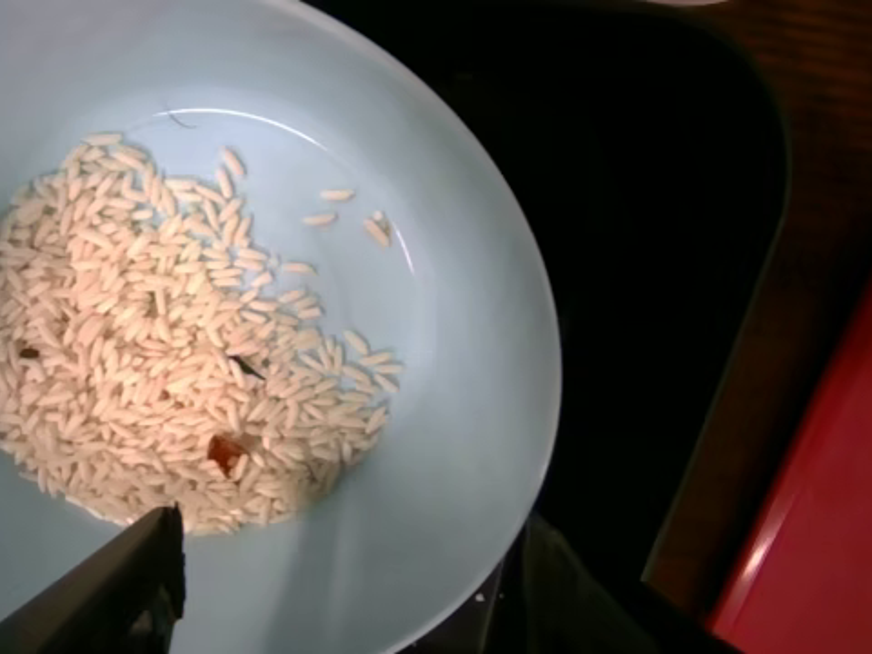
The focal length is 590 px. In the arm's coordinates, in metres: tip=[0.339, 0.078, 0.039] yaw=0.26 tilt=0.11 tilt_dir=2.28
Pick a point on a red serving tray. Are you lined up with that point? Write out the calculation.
Red serving tray: pixel (831, 591)
Going straight down, the gripper lands at: (360, 433)
Gap right in the picture ≈ 0.127 m
Gap up in the picture ≈ -0.056 m
Picture right, in the arm's axes = (cos(yaw), sin(yaw)) = (cos(0.26), sin(0.26)) = (0.966, 0.257)
Picture up, in the arm's axes = (-sin(yaw), cos(yaw)) = (-0.257, 0.966)
Move = gap right × picture right + gap up × picture up = 0.127 × (0.966, 0.257) + (-0.056) × (-0.257, 0.966) = (0.137, -0.021) m
New position = tip + move = (0.339, 0.078) + (0.137, -0.021) = (0.476, 0.057) m
Length of the move = √(0.137² + (-0.021)²) = 0.139 m
Lined up (within 0.02 m)? 0.139 ≥ 0.02, so no
